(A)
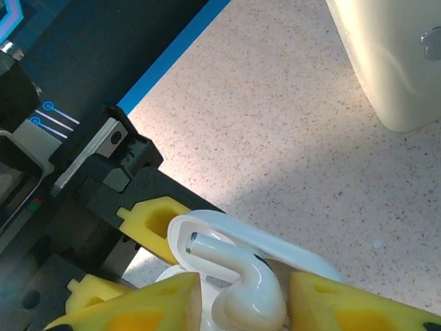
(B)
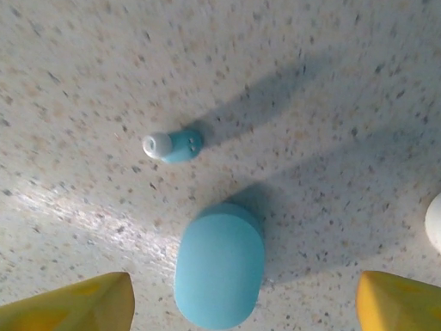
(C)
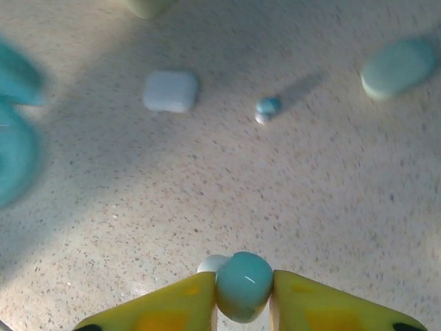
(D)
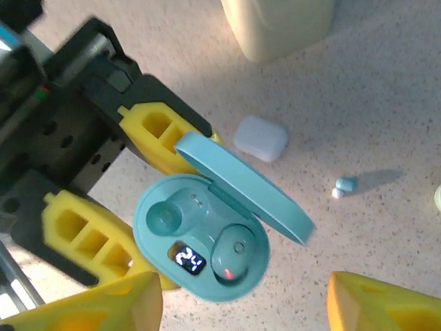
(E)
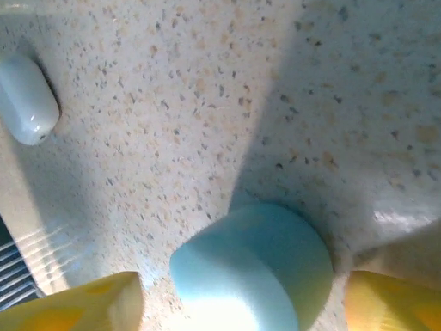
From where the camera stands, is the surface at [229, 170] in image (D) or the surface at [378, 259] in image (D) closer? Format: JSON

{"estimate": "surface at [229, 170] in image (D)"}

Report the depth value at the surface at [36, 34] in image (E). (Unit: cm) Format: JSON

{"estimate_cm": 18.3}

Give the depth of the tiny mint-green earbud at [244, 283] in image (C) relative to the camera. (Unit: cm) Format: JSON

{"estimate_cm": 8.1}

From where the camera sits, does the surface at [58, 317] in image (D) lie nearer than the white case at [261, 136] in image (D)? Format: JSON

{"estimate": true}

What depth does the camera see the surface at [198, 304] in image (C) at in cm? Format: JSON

{"estimate_cm": 7.1}

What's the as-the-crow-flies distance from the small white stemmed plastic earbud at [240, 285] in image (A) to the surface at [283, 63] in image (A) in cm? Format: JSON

{"estimate_cm": 42.9}

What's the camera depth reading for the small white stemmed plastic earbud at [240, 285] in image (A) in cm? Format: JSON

{"estimate_cm": 8.9}

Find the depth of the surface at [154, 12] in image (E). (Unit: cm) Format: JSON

{"estimate_cm": 10.9}

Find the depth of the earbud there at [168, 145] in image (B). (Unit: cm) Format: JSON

{"estimate_cm": 15.2}

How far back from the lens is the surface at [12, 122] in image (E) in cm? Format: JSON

{"estimate_cm": 20.7}

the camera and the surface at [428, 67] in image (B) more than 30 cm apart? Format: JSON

{"estimate": false}

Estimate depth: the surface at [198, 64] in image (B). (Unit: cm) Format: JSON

{"estimate_cm": 16.2}

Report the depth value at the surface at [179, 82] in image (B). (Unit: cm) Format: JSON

{"estimate_cm": 16.4}

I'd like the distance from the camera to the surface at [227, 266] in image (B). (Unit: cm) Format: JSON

{"estimate_cm": 15.0}

